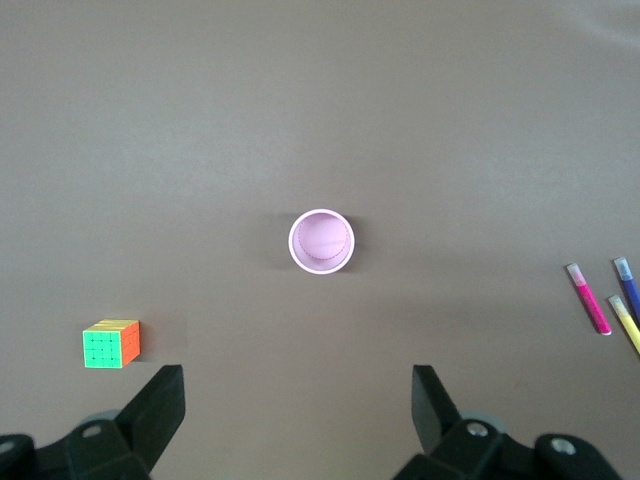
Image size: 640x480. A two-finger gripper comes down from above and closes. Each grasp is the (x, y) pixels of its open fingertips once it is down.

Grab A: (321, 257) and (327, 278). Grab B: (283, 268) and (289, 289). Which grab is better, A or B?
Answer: A

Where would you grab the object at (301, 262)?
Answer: [[327, 250], [328, 281]]

